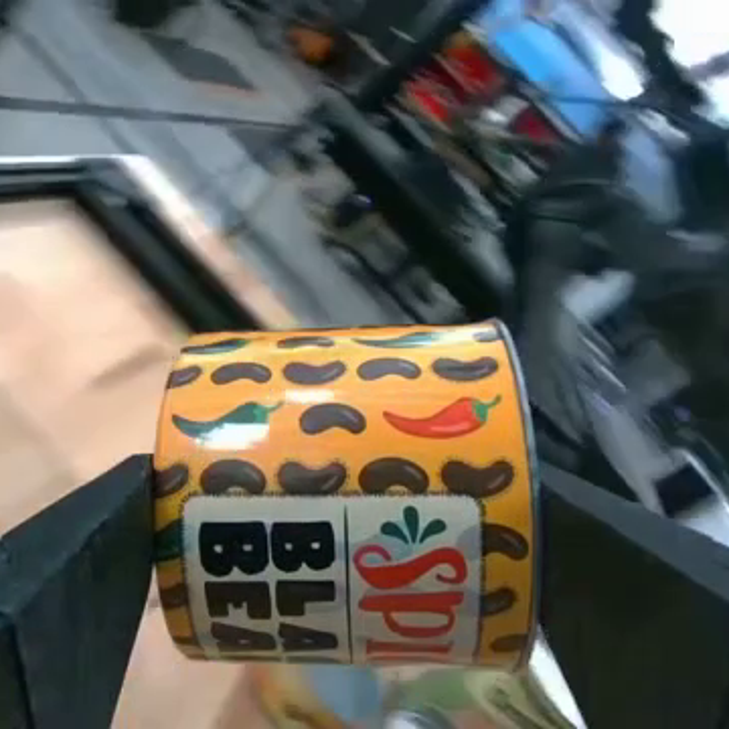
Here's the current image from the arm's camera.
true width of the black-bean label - 5.4 centimeters
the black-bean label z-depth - 9.1 centimeters
